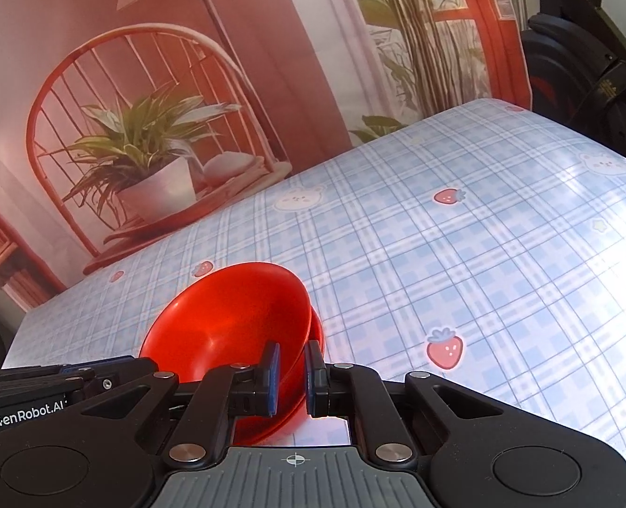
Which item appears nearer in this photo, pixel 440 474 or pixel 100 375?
pixel 440 474

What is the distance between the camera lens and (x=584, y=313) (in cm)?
18.6

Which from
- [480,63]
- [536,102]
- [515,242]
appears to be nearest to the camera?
[515,242]

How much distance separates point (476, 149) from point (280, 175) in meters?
0.348

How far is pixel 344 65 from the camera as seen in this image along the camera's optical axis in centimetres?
50.0

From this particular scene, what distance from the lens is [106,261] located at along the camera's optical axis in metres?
0.630

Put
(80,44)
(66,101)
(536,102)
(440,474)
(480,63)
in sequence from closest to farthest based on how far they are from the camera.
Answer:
(440,474) → (80,44) → (66,101) → (480,63) → (536,102)

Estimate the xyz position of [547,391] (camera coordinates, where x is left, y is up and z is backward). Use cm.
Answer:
(-14.4, -8.1, -16.6)

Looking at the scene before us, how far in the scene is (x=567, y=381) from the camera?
0.164 m

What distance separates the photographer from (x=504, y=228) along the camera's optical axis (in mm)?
266

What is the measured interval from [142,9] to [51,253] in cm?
50.5

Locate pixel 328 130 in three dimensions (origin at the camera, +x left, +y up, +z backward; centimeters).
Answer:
(-2.8, 20.9, -57.1)

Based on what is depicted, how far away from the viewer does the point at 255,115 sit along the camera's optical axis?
530 millimetres

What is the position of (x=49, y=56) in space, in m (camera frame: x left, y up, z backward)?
(0.400, 0.317, -0.365)

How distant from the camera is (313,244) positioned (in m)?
0.345

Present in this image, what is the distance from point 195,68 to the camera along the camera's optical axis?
45.4 centimetres

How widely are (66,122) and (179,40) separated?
23.0 cm

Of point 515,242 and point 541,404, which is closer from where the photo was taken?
point 541,404

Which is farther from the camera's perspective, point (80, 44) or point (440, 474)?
point (80, 44)

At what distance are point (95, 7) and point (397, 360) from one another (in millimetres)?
586

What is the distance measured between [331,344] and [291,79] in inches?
16.64

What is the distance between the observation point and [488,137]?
1.199 ft

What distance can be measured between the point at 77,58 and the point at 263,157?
1.187ft
